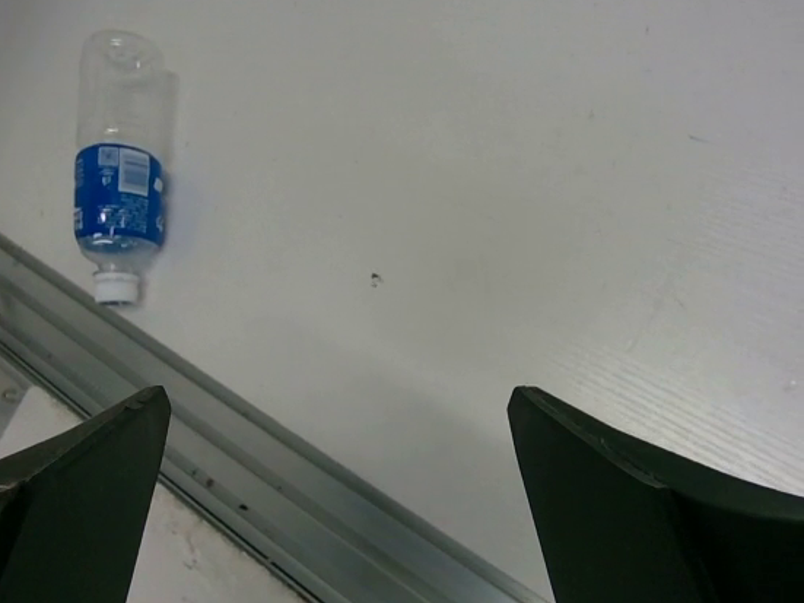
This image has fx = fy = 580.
If we cropped this photo down to only its left half, would the white cap at x=114, y=286 still be in it?
yes

Right or left: which direction should I push the white cap at x=114, y=286 to widen its gap from the photo's centre line?
left

